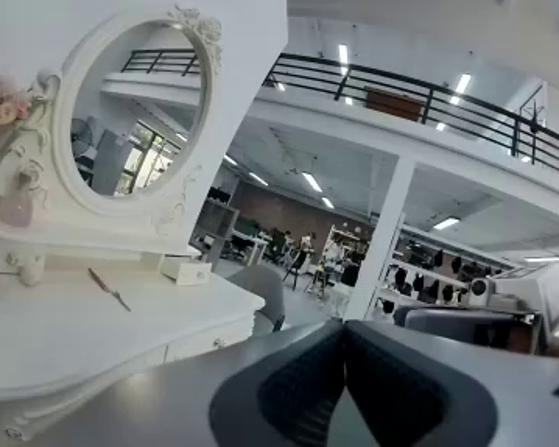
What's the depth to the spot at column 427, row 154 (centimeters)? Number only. 240.0
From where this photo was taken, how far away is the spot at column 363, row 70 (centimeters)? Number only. 301.0
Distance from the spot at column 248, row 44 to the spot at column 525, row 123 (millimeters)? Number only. 3790
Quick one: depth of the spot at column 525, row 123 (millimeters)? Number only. 1966
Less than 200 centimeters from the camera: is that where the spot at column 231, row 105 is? Yes
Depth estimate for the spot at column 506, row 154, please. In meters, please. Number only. 1.931
